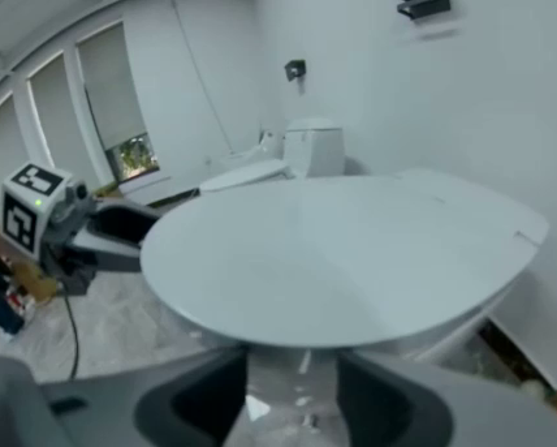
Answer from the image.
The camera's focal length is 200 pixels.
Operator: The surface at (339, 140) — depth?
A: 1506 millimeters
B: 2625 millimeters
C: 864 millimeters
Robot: C: 864 millimeters
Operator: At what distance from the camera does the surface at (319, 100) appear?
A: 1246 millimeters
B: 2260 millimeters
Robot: A: 1246 millimeters
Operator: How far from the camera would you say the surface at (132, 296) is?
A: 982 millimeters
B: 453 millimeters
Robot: A: 982 millimeters
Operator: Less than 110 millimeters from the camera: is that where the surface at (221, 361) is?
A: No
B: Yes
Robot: B: Yes
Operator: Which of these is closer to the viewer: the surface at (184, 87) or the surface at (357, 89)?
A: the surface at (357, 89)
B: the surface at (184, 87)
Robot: A: the surface at (357, 89)
